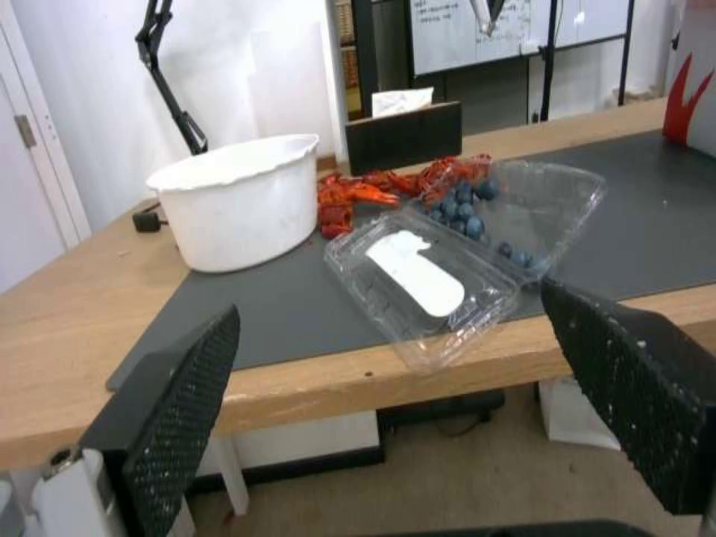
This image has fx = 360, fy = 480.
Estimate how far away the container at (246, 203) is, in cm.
43.4
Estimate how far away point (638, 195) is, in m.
0.433
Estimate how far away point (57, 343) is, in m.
0.383
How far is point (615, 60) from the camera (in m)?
2.577
